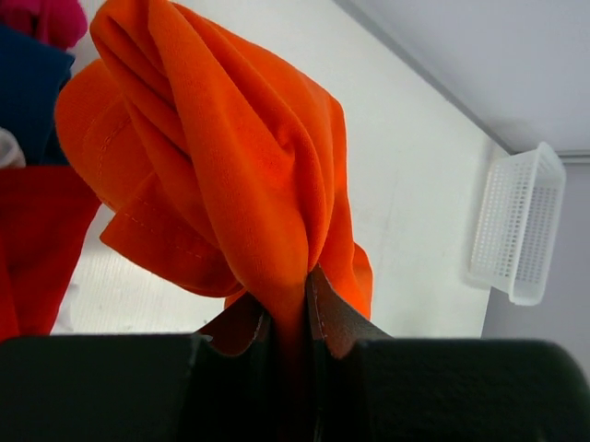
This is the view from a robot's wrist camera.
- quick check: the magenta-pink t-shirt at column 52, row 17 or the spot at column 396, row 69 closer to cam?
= magenta-pink t-shirt at column 52, row 17
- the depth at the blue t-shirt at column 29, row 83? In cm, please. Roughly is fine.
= 23
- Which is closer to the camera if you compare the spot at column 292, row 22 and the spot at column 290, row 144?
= spot at column 290, row 144
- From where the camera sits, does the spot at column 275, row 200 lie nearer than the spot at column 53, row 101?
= Yes
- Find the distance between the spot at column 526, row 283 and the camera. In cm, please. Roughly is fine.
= 92
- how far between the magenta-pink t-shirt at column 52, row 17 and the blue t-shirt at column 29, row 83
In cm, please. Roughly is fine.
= 5
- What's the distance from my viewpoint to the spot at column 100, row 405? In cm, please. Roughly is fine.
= 3
